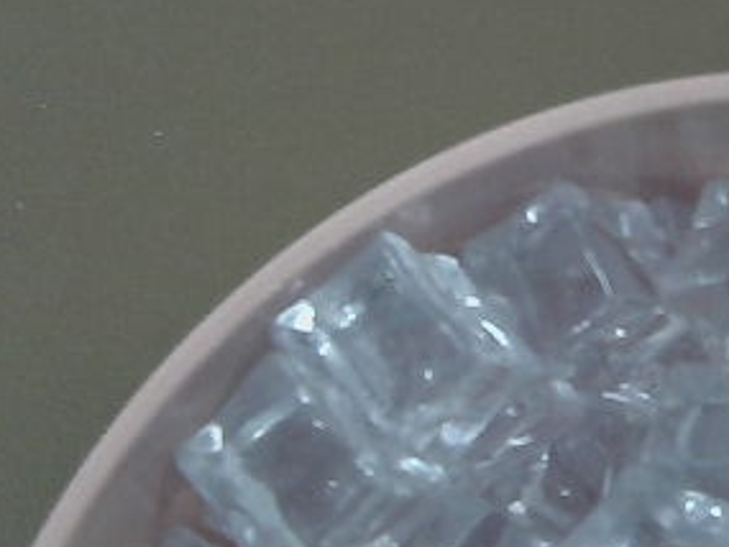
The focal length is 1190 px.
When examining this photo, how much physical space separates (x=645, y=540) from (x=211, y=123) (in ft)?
0.403

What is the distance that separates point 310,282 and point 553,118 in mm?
35

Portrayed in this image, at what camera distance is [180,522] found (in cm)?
15.9

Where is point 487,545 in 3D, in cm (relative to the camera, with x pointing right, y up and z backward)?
(1.7, -3.8, -17.0)

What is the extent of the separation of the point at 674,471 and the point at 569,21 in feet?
0.339

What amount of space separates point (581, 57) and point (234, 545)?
11.9cm

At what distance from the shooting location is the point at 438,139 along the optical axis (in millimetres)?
236

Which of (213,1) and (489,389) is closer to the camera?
(489,389)

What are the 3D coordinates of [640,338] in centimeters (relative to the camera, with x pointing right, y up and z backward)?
(3.8, -0.9, -16.1)

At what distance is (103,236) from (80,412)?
0.035 m

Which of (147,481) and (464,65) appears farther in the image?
(464,65)

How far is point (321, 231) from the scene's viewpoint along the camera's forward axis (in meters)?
0.140

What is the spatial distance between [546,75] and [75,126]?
9.5cm

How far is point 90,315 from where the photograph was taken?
0.804 feet

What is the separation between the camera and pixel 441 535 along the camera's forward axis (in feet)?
0.549

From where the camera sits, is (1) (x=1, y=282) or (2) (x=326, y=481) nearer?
(2) (x=326, y=481)

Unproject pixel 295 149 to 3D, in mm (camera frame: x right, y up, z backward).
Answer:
(-14, 25, -240)

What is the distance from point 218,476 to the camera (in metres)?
0.157

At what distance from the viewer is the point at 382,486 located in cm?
16.1

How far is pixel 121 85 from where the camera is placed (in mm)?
245

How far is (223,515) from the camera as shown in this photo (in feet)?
0.522
